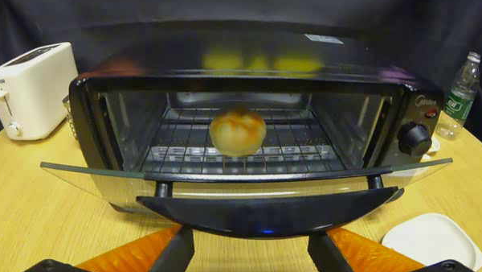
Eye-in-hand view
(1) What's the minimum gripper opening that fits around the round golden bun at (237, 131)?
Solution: 6.1 cm
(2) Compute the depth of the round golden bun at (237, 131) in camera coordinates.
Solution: 26.4 cm
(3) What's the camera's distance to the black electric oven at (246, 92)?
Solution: 17.1 cm
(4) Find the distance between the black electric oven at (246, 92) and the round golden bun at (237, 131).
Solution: 10.1 cm
